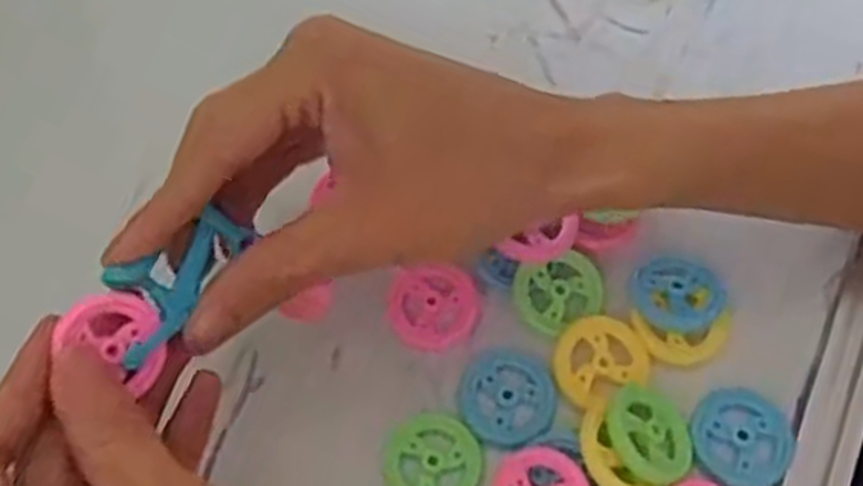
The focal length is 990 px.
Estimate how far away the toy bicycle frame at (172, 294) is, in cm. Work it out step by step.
Opposite edges: (122, 359), (254, 239)
Actual size ≈ 4.9 cm
Apparent size = √((254 − 122)² + (359 − 239)²) = 178 px
Distance from the camera = focal length × actual size / apparent size = 990 × 4.9 / 178 = 27.3 cm
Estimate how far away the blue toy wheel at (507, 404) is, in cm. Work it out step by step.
Opposite edges: (457, 398), (557, 398)
Actual size ≈ 3.1 cm
Apparent size = 557 − 457 = 100 px
Distance from the camera = focal length × actual size / apparent size = 990 × 3.1 / 100 = 30.7 cm
